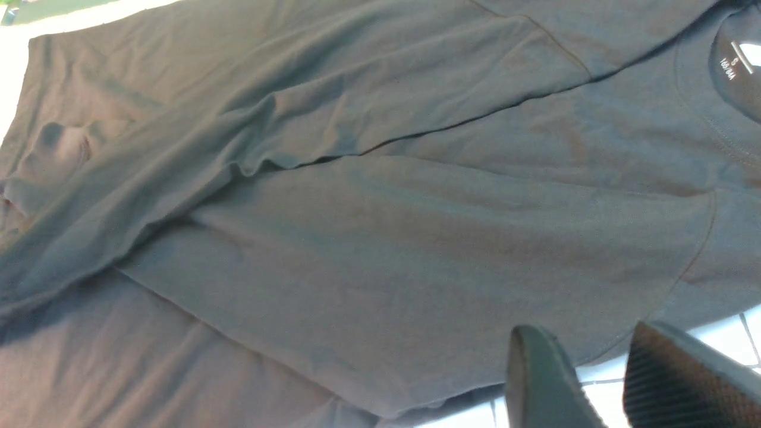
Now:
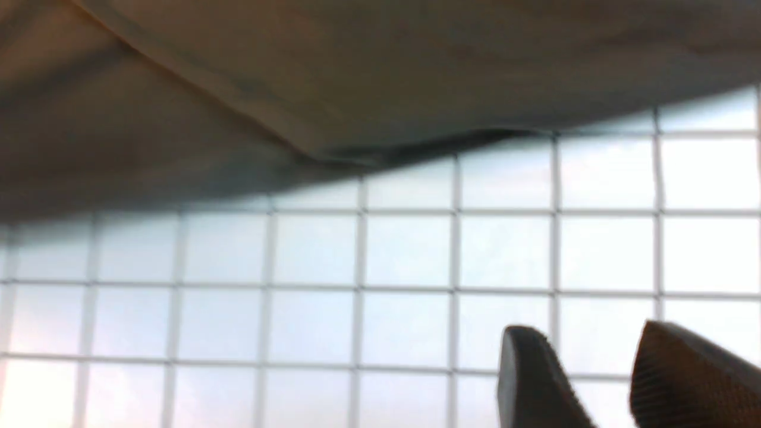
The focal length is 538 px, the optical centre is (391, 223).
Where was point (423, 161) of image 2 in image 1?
[462, 410]
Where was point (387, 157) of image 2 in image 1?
[430, 408]
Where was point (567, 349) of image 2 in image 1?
out of view
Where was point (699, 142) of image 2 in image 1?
hidden
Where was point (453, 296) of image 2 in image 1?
out of view
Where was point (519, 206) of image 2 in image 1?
out of view
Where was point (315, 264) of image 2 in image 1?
out of view
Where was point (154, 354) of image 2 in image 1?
out of view
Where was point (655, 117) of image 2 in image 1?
hidden
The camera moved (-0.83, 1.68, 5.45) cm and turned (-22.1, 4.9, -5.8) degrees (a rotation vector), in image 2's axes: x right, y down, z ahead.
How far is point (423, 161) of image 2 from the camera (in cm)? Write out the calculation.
Same point in image 1: (462, 410)
Lens distortion: small
With the camera's turn undone = (462, 410) rotated by (22.1, -4.9, 5.8) degrees = (405, 199)
Disparity in y = 199 − 161 = 38 px
Pixels from centre = 199 − 223 = -24 px
Depth = (focal length × move down − pixels from centre × move ahead) ÷ disparity = (538 × 1.68 − (-24) × 5.45) ÷ 38 = (903.84 − (-130.8)) ÷ 38 = 1034.64 ÷ 38 = 27.2 cm
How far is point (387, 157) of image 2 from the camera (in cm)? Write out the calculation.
Same point in image 1: (430, 408)
Lens distortion: small
With the camera's turn undone = (430, 408) rotated by (22.1, -4.9, 5.8) degrees = (375, 194)
Disparity in y = 194 − 157 = 37 px
Pixels from centre = 194 − 223 = -29 px
Depth = (focal length × move down − pixels from centre × move ahead) ÷ disparity = (538 × 1.68 − (-29) × 5.45) ÷ 37 = (903.84 − (-158.05)) ÷ 37 = 1061.89 ÷ 37 = 28.7 cm
